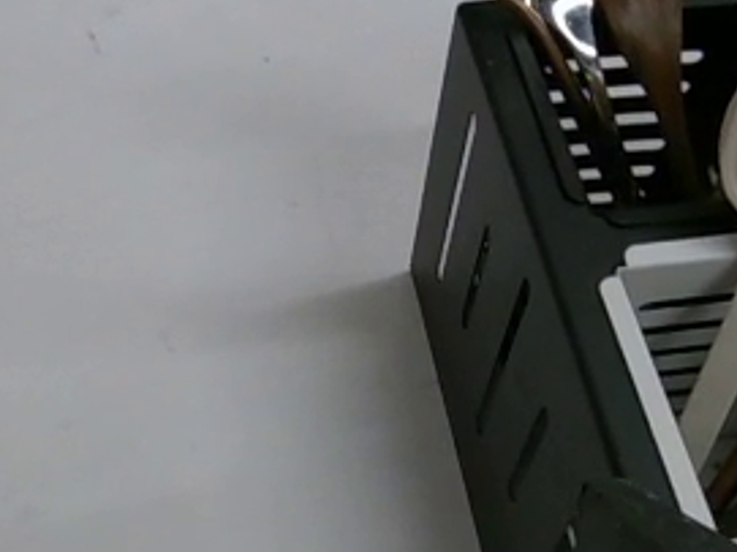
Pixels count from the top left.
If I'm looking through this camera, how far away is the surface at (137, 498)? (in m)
About 0.358 metres.
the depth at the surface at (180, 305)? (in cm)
About 40.9 centimetres.
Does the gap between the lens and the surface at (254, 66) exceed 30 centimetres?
Yes.
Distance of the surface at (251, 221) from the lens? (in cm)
About 43.7 centimetres.
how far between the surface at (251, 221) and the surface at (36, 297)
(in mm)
About 91 millimetres.
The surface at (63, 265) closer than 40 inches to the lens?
Yes.
